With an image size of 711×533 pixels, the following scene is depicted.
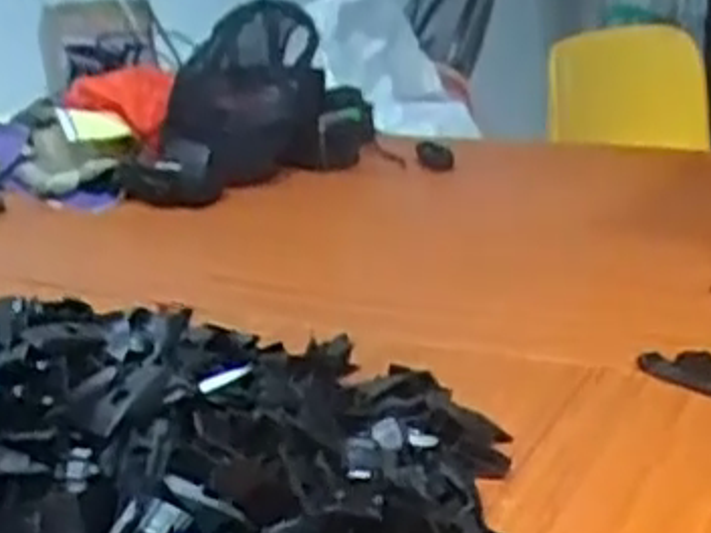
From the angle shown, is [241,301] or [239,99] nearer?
[241,301]

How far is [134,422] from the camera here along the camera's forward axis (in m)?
0.461

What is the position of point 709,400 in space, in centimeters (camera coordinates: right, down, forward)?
(19.3, 7.4, 63.9)

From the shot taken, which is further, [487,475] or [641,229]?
[641,229]

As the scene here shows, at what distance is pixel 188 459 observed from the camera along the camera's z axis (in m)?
0.466

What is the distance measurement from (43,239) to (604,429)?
1.966 ft

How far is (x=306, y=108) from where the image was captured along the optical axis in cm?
114.7

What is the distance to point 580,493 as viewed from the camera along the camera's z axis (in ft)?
1.848

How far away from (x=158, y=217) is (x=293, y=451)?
1.843ft

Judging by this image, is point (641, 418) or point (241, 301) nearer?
point (641, 418)

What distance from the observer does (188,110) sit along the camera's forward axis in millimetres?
1160

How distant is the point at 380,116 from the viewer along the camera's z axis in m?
1.711

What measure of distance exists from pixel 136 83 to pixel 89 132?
0.227 ft

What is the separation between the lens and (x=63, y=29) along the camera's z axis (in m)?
1.251

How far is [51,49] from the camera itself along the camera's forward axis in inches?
50.03

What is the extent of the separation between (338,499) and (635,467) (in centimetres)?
18.7

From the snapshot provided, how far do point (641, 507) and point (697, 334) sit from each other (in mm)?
204

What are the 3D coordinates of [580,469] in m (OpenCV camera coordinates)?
(0.113, 0.102, 0.583)

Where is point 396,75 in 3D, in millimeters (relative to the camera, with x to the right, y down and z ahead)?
(58, -271, 1643)

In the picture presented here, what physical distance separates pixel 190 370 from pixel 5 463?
11.8cm

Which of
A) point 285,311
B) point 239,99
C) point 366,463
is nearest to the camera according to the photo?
point 366,463

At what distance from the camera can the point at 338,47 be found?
1.673 metres

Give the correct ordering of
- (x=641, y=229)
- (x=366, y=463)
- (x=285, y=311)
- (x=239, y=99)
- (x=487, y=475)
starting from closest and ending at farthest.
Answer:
(x=366, y=463) < (x=487, y=475) < (x=285, y=311) < (x=641, y=229) < (x=239, y=99)
